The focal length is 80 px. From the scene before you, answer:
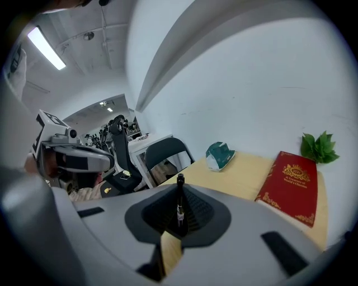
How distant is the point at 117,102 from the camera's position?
3951mm

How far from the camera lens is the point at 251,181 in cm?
24.0

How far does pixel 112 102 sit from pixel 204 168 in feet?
18.91

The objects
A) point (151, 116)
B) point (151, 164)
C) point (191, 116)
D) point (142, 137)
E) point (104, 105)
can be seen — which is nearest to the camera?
point (191, 116)

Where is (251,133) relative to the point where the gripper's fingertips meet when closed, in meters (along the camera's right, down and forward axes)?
(0.358, -0.096, 0.237)

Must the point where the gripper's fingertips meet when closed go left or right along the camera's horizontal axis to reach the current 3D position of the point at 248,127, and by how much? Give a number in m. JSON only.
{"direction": "right", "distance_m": 0.341}

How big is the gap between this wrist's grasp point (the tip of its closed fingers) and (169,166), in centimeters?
178.4

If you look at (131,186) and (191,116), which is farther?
(131,186)

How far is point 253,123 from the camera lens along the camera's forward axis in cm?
31.7

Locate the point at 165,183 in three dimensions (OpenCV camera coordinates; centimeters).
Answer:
(-7.2, 19.7, 37.9)

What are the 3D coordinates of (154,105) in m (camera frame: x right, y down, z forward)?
(-0.406, -0.593, 1.249)

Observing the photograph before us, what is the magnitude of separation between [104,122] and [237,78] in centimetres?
583.9

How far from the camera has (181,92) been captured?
64.5 centimetres

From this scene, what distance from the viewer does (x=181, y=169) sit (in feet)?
4.42

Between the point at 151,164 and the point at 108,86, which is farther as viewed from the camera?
the point at 108,86

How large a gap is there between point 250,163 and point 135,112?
2983mm

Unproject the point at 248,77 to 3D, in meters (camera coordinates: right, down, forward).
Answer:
(0.290, -0.277, 0.245)

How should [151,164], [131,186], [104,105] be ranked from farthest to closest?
1. [104,105]
2. [131,186]
3. [151,164]

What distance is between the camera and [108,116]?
3858 millimetres

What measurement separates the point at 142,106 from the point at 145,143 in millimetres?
1413

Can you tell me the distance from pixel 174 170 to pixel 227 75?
5.330 ft

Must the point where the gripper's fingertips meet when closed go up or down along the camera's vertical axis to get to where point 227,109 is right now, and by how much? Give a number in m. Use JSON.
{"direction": "up", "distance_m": 0.233}

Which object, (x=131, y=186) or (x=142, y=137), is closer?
(x=131, y=186)

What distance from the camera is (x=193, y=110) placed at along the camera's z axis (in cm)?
61.9

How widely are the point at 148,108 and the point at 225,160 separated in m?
1.70

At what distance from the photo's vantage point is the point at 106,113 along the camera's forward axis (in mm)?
3760

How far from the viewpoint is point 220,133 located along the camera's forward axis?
0.51 meters
